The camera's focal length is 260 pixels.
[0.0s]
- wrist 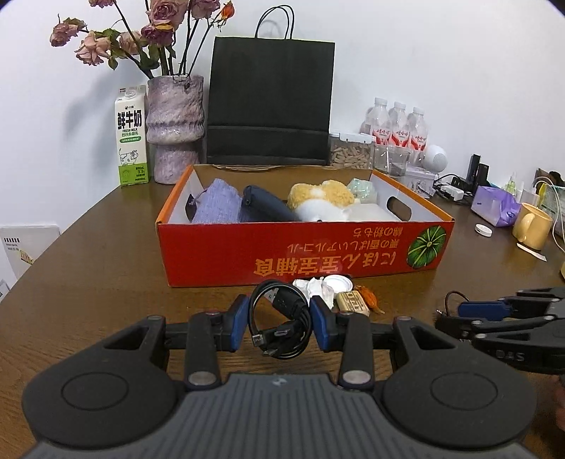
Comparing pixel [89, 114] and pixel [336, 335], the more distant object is pixel [89, 114].
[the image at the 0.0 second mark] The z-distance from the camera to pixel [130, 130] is 49.2 cm.
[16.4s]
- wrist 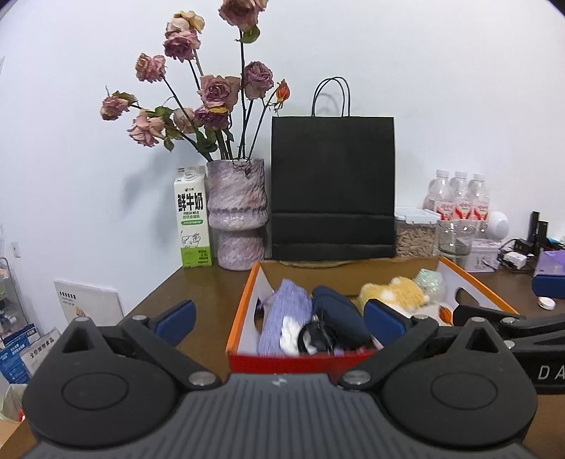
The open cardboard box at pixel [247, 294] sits 31.6 cm from the camera.
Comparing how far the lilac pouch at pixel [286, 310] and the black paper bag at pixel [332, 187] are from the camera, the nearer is the lilac pouch.
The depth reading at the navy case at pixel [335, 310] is 28.4 cm.
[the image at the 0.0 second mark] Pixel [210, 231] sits 22.2 cm from the camera.
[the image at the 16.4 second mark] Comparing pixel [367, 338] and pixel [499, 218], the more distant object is pixel [499, 218].
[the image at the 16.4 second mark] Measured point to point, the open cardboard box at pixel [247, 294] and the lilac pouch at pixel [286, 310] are 5.3 cm apart.
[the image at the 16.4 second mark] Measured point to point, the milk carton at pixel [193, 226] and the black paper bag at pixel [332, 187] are 32.2 cm apart.
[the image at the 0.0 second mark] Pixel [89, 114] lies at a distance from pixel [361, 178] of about 72.7 cm.
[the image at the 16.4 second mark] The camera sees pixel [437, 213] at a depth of 52.6 cm.
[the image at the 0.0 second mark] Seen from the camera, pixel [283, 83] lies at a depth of 47.9 cm.
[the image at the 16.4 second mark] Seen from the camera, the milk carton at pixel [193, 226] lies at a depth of 58.6 cm.
